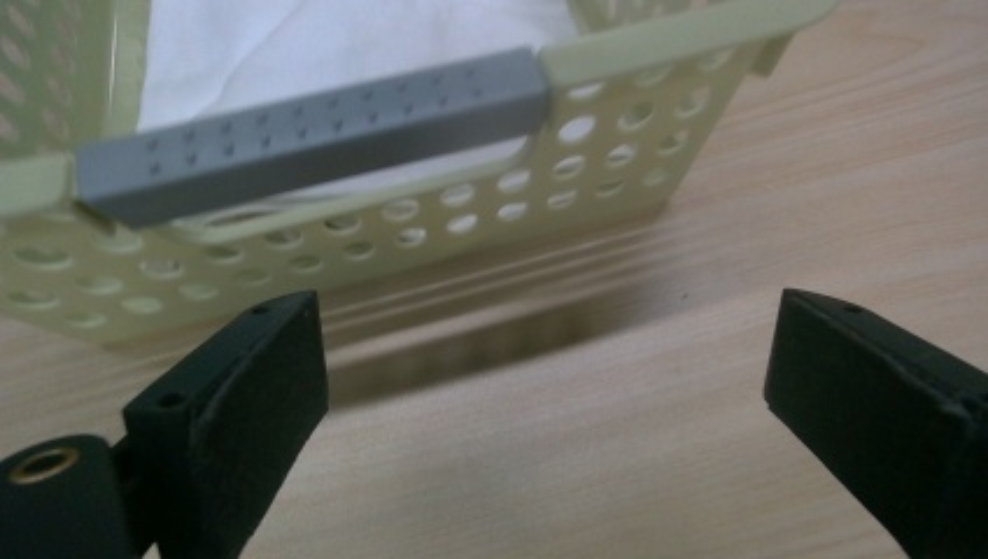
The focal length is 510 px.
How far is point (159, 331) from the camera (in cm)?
15.8
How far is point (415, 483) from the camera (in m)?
0.140
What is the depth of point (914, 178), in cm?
17.7
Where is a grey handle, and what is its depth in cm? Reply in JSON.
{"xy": [203, 166], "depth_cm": 8.4}
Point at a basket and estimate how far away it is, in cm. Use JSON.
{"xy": [117, 271], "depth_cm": 12.0}
